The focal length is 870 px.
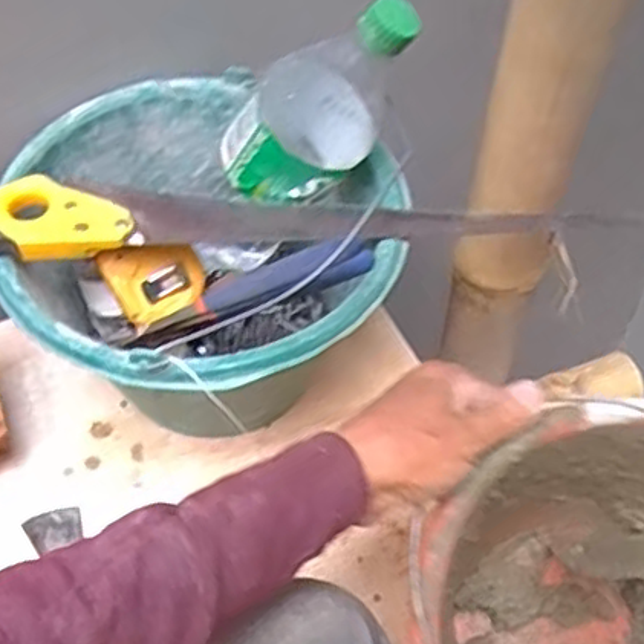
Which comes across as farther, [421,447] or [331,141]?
[331,141]

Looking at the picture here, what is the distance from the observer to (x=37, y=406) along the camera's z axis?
27.98 inches

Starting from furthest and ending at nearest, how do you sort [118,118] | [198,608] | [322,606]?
1. [118,118]
2. [322,606]
3. [198,608]

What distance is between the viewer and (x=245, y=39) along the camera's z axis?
70.8cm

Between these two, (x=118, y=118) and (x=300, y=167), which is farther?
(x=118, y=118)

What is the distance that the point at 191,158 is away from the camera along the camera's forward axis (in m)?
0.709

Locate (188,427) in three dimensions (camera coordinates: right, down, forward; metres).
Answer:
(-0.106, 0.085, 0.693)

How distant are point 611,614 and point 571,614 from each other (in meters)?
0.028

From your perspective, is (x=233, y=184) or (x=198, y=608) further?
(x=233, y=184)

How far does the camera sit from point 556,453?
49.0cm

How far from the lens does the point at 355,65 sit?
1.729 ft

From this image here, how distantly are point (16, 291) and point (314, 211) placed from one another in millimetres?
199

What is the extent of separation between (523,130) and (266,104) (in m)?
0.167

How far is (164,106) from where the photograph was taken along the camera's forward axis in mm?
670

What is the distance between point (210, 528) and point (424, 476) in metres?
0.106

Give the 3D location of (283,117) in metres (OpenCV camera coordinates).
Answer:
(-0.024, -0.128, 0.550)

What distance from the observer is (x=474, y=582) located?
1.881ft

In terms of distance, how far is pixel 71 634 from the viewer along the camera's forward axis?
1.105 feet

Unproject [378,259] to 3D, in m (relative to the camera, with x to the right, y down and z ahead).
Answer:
(0.037, -0.041, 0.577)

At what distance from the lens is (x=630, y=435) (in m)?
0.491

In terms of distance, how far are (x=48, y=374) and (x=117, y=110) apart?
0.730 feet

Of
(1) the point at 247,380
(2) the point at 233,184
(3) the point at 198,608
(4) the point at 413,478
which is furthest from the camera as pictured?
(2) the point at 233,184

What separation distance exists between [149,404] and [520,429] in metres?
0.348
